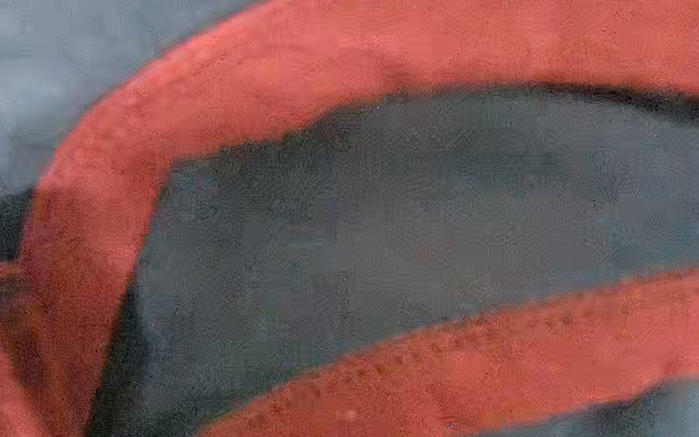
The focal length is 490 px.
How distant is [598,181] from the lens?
0.090 metres

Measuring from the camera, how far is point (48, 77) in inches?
3.16

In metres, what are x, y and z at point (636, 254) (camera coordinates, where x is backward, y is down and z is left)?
(-0.090, 0.006, -0.047)

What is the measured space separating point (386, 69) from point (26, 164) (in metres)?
0.063

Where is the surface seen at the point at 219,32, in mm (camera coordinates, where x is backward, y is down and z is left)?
(-82, -28, 21)

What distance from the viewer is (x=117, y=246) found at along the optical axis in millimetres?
84

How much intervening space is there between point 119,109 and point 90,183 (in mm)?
13

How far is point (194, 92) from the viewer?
82 millimetres

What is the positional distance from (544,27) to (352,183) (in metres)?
0.037

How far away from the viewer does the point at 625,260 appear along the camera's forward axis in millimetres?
90

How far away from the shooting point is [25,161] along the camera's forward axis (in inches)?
3.18

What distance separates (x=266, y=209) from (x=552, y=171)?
0.160ft

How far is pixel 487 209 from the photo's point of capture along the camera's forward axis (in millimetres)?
88

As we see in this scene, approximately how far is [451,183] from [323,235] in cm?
2.3

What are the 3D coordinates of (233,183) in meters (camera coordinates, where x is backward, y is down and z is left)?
(-0.088, -0.005, 0.021)

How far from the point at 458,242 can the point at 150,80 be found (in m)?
0.057

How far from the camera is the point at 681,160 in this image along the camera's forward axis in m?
0.090

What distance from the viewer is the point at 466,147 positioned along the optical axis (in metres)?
0.089
